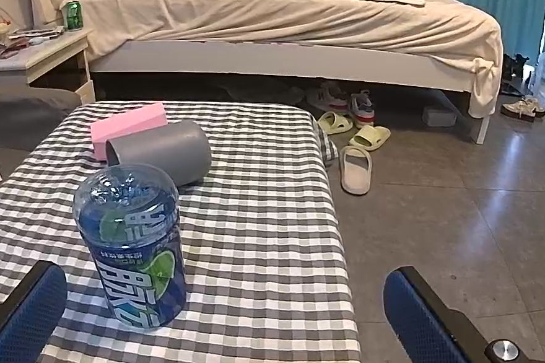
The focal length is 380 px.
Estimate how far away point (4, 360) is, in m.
0.07
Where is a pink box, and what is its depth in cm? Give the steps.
Pixel: (142, 118)
Endpoints: (92, 143), (167, 119)
Apparent span = √((167 - 92)² + (143 - 119)²) = 79 px
Real span ≈ 9.6 cm
Depth = focal length · real span / apparent span = 380 · 9.6 / 79 = 46.2 cm
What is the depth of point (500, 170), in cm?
134.0
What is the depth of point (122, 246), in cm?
22.2
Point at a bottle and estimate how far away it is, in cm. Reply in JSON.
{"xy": [126, 210], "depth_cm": 23.3}
